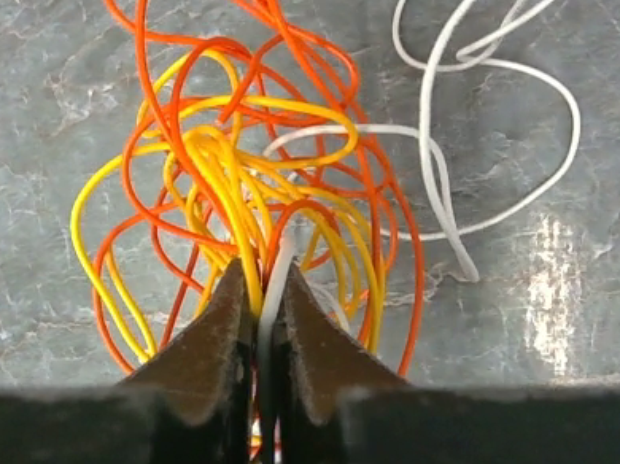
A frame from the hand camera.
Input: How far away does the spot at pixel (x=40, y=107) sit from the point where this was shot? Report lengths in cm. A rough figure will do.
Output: It's roughly 23 cm from the lens.
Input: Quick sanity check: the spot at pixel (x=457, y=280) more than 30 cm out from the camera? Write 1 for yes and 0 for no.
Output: 0
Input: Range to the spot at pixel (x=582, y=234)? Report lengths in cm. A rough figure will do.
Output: I'd say 19 cm.
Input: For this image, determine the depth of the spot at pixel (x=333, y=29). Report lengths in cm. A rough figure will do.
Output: About 20 cm from the camera.
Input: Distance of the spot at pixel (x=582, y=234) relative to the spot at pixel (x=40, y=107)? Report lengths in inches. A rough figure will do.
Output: Looks like 8 in.
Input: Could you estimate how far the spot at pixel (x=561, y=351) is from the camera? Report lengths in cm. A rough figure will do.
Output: 19 cm from the camera.
